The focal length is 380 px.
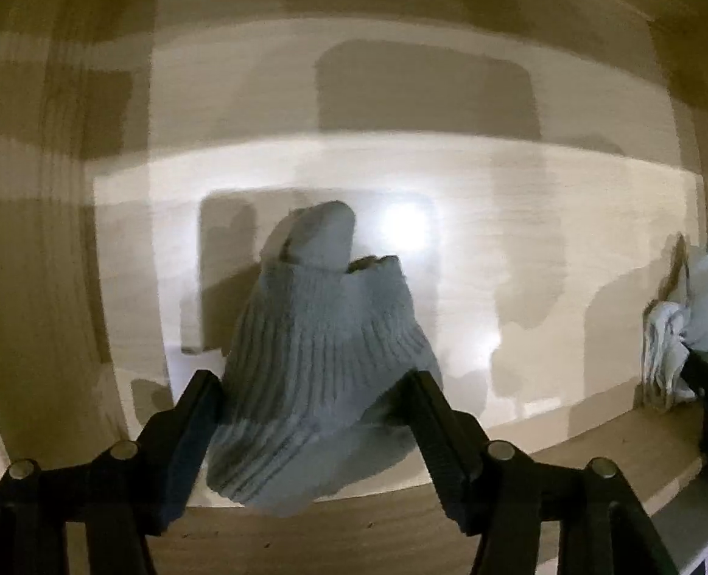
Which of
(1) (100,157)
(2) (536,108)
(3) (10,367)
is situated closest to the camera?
(3) (10,367)

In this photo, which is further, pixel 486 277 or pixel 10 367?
pixel 486 277

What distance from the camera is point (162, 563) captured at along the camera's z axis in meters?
0.105

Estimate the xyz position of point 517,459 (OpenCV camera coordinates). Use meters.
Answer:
(0.038, 0.039, 0.073)

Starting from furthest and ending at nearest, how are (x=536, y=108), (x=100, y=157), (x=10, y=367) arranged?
(x=536, y=108)
(x=100, y=157)
(x=10, y=367)

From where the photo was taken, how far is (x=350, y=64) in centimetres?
12.0

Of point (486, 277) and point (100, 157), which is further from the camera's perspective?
point (486, 277)

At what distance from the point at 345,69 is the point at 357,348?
9.7 cm

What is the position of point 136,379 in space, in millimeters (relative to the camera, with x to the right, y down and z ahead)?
(-79, 35, 119)

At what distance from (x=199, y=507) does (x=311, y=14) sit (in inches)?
8.45

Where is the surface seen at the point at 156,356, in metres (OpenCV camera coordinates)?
(-0.070, 0.025, 0.119)

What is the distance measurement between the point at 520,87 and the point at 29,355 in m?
0.203

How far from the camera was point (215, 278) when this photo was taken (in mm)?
120

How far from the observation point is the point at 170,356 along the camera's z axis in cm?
12.1

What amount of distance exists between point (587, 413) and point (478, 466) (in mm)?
133

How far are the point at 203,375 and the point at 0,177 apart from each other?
3.25 inches

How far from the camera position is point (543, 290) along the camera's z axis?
14.5 cm

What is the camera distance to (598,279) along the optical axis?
0.496 feet

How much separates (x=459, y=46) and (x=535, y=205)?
0.072 metres

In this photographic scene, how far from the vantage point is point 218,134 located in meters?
0.114

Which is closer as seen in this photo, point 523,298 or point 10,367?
point 10,367

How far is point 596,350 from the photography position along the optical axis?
15.6 centimetres

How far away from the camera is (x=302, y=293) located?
98 mm
